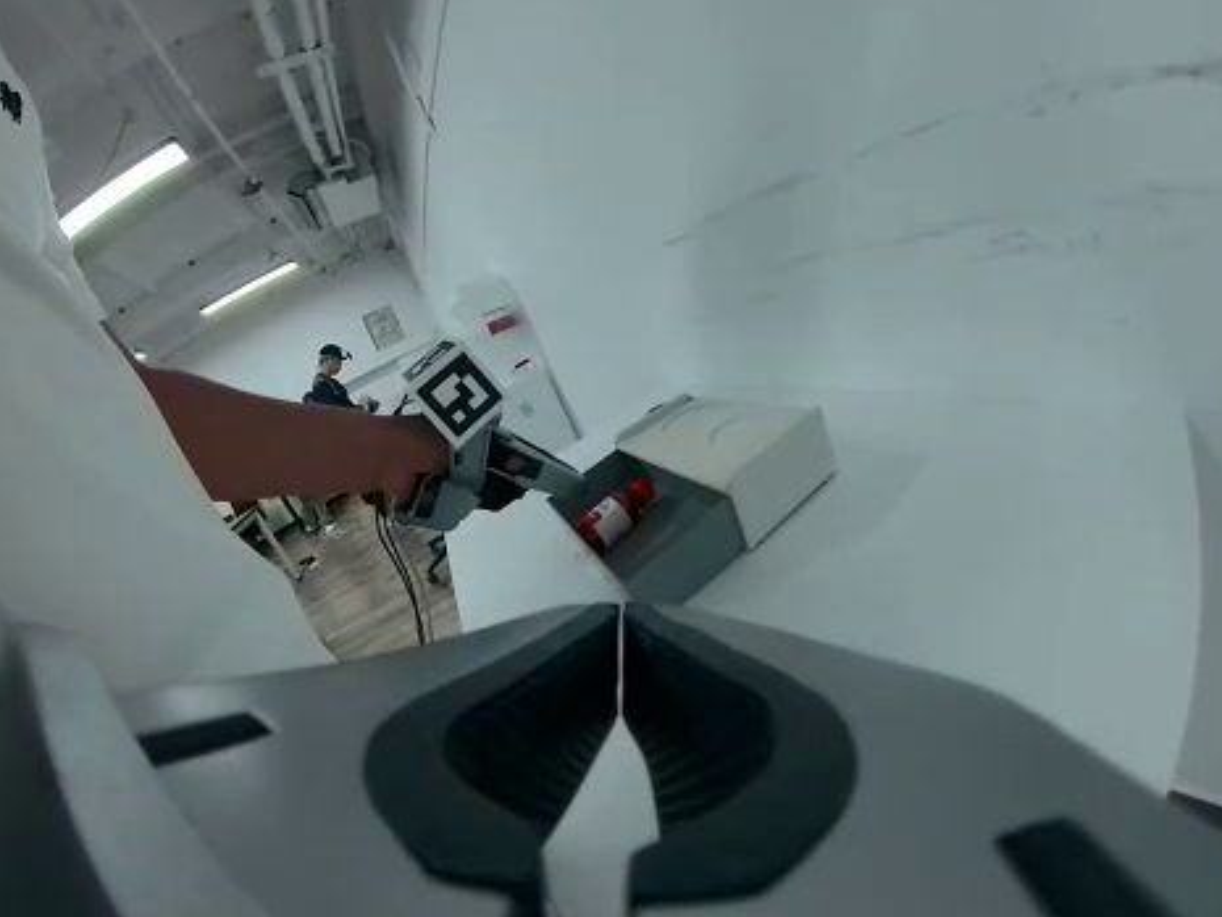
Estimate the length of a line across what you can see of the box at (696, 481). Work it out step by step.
Actual size ≈ 23.4 cm
Edge pixels: (602, 564), (778, 410)
Size in the image = √((778 - 602)² + (564 - 410)²) = 234 px
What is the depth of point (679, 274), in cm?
69.1
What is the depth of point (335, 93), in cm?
143.9
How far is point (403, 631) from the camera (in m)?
1.560
